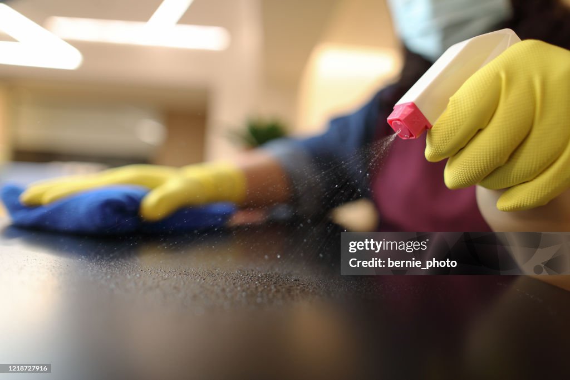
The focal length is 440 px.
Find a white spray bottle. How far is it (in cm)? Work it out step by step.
Pixel: (446, 81)
Edge pixels: (394, 129), (509, 29)
Span in pixels = √((509 - 394)² + (129 - 29)²) = 152 px
True span ≈ 8.6 cm
Depth = focal length × true span / span in pixels = 440 × 8.6 / 152 = 24.9 cm
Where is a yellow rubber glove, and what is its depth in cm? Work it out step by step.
Pixel: (155, 180)
Edge pixels: (20, 196), (244, 183)
Span in pixels = √((244 - 20)² + (196 - 183)²) = 224 px
True span ≈ 22.9 cm
Depth = focal length × true span / span in pixels = 440 × 22.9 / 224 = 45.0 cm
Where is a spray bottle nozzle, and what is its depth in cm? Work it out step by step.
Pixel: (408, 121)
Edge pixels: (392, 112), (428, 128)
Span in pixels = √((428 - 392)² + (128 - 112)²) = 39 px
True span ≈ 2.2 cm
Depth = focal length × true span / span in pixels = 440 × 2.2 / 39 = 24.8 cm
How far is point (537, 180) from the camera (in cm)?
25.2
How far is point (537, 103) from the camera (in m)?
0.244
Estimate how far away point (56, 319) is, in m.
0.220
